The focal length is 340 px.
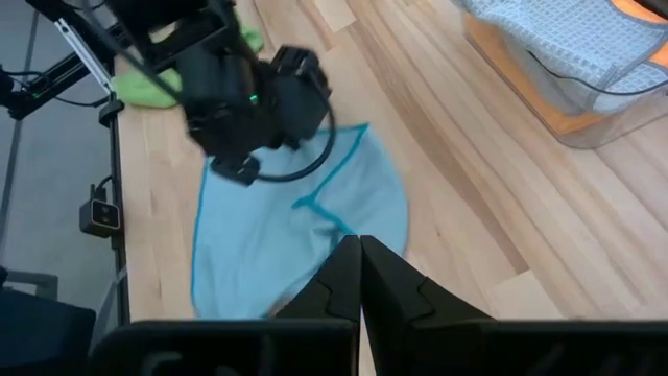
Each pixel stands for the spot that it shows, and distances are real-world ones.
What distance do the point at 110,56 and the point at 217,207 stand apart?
510 mm

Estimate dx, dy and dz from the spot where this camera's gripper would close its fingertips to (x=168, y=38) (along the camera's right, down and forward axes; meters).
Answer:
(-0.133, -0.133, 0.145)

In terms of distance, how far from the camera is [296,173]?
43.9 centimetres

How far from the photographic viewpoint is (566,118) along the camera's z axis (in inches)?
12.78

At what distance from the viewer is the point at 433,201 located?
374mm

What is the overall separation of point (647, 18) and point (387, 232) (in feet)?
1.131

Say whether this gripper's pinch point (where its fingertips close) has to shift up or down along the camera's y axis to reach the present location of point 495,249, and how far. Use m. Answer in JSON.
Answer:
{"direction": "down", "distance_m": 0.041}

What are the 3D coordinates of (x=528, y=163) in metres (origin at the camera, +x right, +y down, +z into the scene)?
(0.209, -0.027, 0.354)

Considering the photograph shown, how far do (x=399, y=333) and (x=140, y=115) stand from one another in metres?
0.683

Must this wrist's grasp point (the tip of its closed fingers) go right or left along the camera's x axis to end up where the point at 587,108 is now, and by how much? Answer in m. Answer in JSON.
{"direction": "right", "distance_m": 0.204}

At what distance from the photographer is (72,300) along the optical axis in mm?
1624

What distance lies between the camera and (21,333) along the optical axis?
1016mm

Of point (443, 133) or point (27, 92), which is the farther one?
point (27, 92)

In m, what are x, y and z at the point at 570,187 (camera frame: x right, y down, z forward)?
(0.238, -0.002, 0.332)

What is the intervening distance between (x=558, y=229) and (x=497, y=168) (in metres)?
0.083

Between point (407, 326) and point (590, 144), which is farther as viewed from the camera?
point (590, 144)

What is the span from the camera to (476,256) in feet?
1.110

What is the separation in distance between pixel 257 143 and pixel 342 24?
0.337m

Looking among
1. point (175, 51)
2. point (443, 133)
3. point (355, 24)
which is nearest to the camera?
point (175, 51)

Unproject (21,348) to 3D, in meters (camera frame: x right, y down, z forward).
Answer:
(-0.909, 0.468, 0.990)

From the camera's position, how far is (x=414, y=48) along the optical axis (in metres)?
0.462

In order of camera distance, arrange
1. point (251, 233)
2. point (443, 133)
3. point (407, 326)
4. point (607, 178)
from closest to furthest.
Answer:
point (407, 326)
point (607, 178)
point (443, 133)
point (251, 233)

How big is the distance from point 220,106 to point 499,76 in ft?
1.083

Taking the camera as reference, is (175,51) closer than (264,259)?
Yes

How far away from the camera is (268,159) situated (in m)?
0.476

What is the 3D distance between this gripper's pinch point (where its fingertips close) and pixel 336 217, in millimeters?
297

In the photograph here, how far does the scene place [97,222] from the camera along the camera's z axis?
48.6cm
